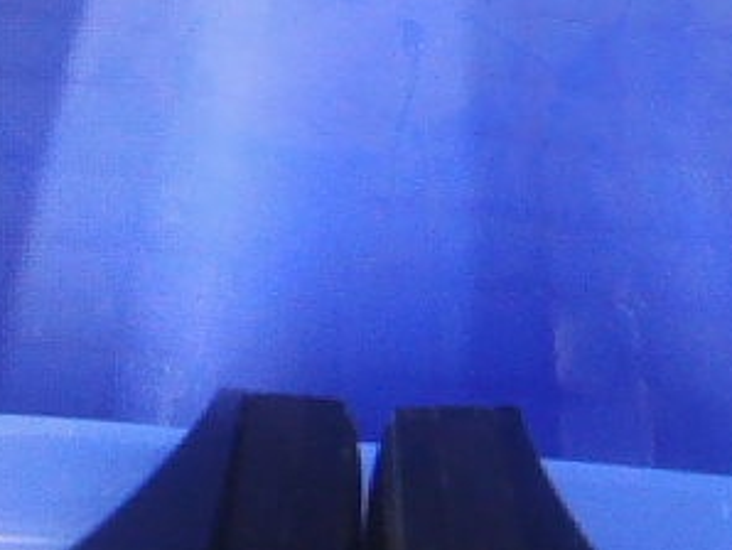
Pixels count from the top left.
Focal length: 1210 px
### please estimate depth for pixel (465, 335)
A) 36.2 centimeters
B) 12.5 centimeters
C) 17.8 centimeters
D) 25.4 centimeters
A

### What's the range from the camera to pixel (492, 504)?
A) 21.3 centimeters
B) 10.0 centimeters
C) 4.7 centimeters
B

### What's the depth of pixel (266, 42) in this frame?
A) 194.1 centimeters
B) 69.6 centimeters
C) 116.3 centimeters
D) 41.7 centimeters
D

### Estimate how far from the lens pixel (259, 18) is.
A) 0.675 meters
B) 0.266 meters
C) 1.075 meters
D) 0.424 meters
D

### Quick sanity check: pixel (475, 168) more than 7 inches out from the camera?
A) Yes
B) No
A

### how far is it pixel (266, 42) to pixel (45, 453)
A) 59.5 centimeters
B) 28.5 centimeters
B

